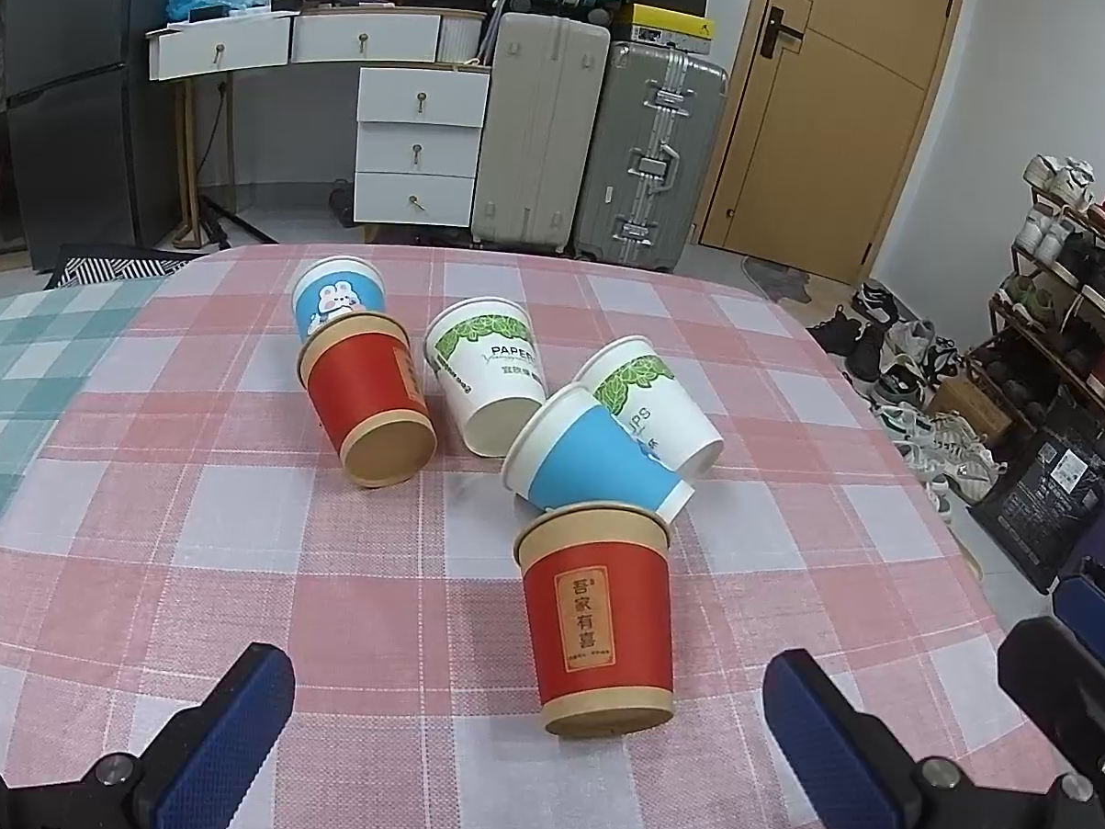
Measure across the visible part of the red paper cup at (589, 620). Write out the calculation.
Real span: about 5.8 cm
Edge pixels: (528, 622), (670, 618)
Apparent span = sqrt((670 - 528)^2 + (622 - 618)^2) = 142 px
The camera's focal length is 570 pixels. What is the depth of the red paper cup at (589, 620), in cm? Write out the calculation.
Distance from the camera = focal length * real span / apparent span = 570 * 5.8 / 142 = 23.3 cm
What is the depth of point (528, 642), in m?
0.263
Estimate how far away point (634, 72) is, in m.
1.192
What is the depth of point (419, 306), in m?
0.464
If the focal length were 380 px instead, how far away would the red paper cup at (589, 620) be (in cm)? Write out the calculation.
Distance from the camera = focal length * real span / apparent span = 380 * 5.8 / 142 = 15.5 cm
